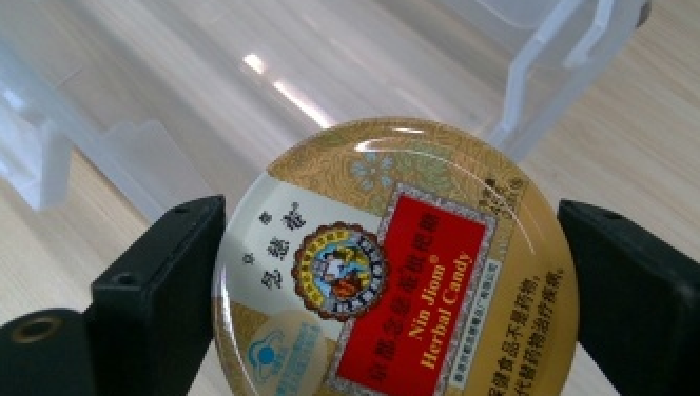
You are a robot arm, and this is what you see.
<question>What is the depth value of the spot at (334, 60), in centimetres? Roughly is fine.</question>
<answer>27 centimetres</answer>
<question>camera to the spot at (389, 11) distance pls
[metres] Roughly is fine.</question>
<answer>0.29 metres</answer>
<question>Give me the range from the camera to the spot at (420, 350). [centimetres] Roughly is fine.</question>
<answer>7 centimetres</answer>
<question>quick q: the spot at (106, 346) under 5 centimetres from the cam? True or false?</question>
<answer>False</answer>
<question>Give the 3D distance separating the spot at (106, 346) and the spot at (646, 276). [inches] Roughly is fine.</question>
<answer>3 inches</answer>
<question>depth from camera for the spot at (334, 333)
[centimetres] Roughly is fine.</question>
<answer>7 centimetres</answer>
